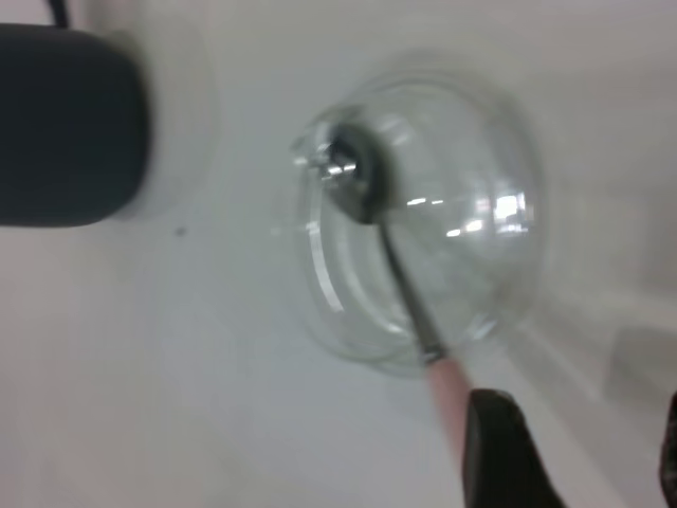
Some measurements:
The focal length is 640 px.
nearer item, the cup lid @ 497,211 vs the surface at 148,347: the cup lid @ 497,211
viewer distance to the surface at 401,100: 192 millimeters
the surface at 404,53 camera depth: 190 millimeters
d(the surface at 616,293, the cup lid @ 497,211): 37 millimeters
